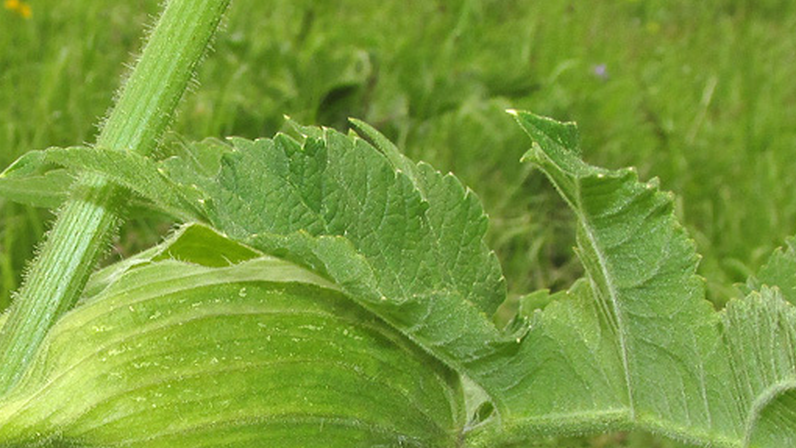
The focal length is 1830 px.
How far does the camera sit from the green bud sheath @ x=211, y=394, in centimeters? 26.3
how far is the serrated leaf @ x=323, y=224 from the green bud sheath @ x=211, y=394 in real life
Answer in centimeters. 2.9
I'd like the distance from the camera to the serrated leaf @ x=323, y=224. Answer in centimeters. 26.2
